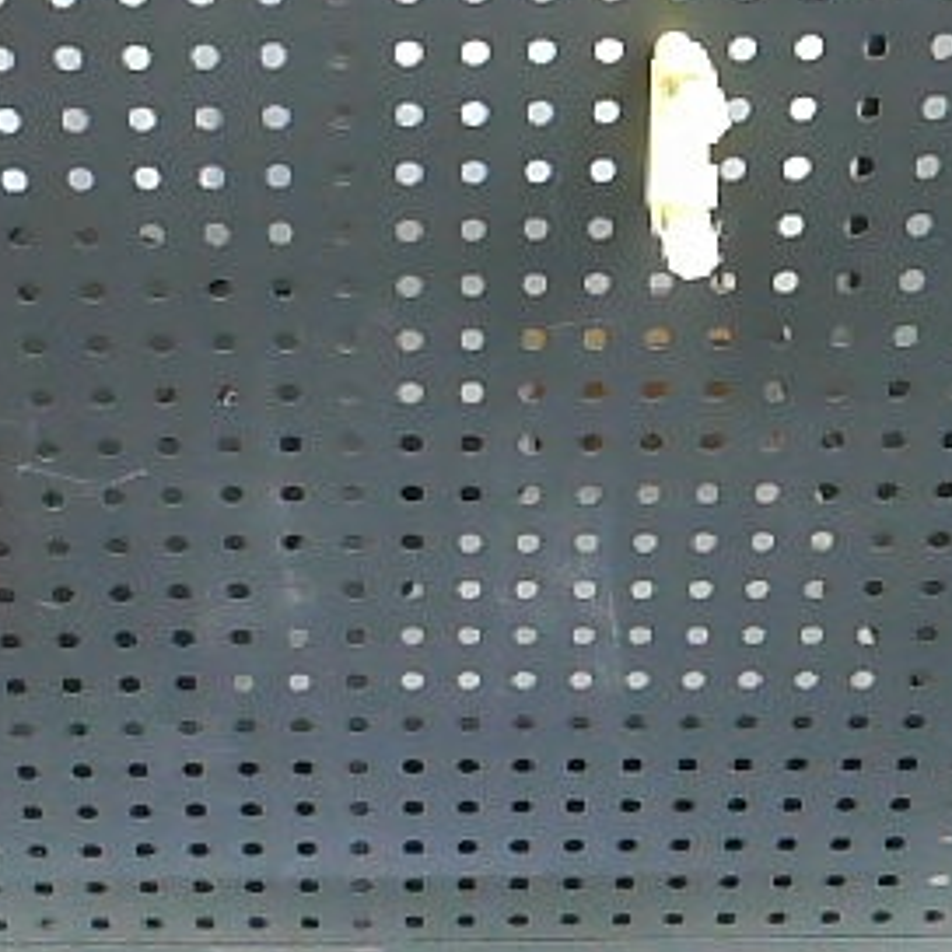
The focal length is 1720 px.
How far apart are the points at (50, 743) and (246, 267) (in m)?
0.166
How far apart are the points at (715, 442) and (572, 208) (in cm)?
7.8
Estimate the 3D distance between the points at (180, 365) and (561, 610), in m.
0.127
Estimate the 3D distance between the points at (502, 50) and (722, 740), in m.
0.221
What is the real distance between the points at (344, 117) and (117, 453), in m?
0.112
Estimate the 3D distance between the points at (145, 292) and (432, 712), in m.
0.154
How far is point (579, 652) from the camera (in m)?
0.481
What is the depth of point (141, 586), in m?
0.470
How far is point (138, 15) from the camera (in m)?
0.396
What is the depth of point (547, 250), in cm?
42.8
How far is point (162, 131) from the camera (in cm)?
41.0
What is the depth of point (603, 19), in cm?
40.0
